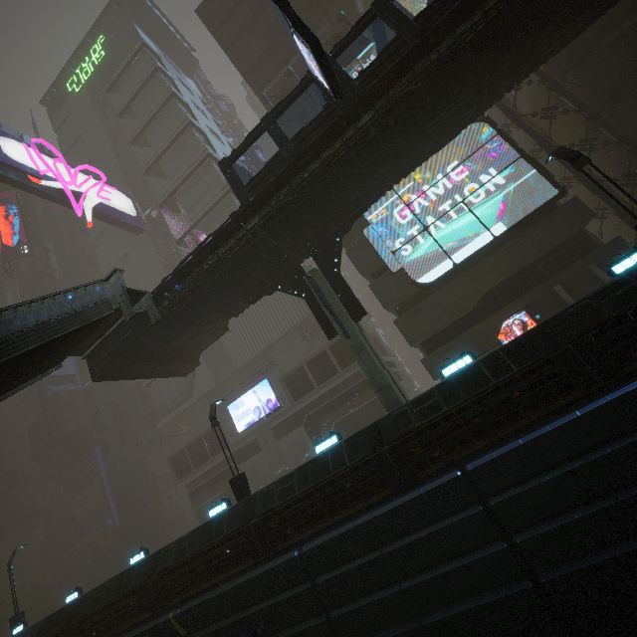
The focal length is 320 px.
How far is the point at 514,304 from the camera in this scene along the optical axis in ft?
59.2

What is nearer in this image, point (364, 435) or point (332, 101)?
point (364, 435)

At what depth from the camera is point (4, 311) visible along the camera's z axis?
10.2m

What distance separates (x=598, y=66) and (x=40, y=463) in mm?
60223

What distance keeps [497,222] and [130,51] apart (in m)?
55.5

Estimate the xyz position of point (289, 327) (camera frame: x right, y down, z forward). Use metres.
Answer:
(-2.68, 0.86, 29.03)

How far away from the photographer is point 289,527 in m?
11.2

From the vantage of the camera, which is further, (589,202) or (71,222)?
(71,222)

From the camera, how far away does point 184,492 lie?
31.6 meters

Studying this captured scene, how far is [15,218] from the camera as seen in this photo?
51406 millimetres

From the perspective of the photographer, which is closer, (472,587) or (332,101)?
(472,587)

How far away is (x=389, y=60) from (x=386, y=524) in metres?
15.9

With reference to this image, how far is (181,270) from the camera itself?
47.8ft

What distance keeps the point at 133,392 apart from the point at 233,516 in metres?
34.4

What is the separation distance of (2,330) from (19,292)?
52.6 metres

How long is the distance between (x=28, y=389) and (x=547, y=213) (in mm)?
54819

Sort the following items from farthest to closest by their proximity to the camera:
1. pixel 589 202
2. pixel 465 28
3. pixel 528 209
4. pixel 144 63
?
pixel 144 63, pixel 589 202, pixel 528 209, pixel 465 28

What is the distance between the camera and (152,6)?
5012cm

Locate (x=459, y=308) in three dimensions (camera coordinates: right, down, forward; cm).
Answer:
(848, -63, 1917)

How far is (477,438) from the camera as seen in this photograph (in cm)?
927

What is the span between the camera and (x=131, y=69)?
4528cm

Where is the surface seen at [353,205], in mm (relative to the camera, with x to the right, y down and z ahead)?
(1677, -5362, 15117)

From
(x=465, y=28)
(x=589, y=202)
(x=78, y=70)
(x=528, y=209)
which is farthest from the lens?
(x=78, y=70)
